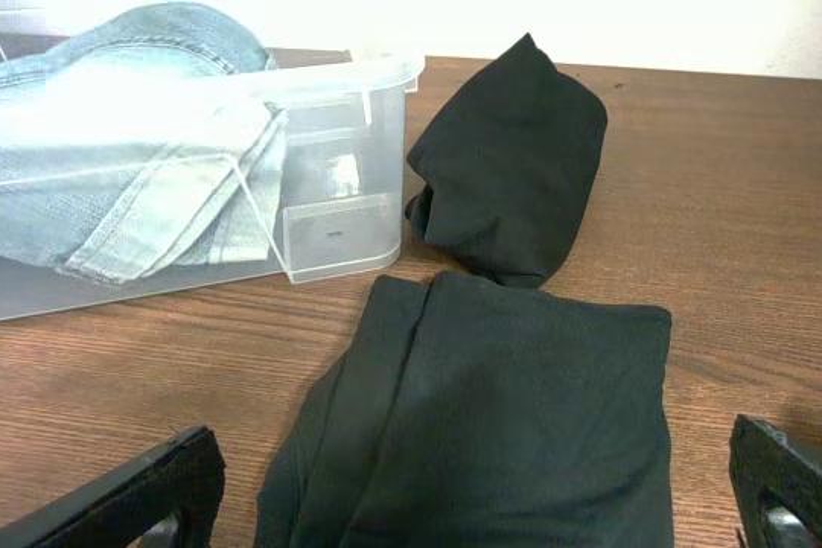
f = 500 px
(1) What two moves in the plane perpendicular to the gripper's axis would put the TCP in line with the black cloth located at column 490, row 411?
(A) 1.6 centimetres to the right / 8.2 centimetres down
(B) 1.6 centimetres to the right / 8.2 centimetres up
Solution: A
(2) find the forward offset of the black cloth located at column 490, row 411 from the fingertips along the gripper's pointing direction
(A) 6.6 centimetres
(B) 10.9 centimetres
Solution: B
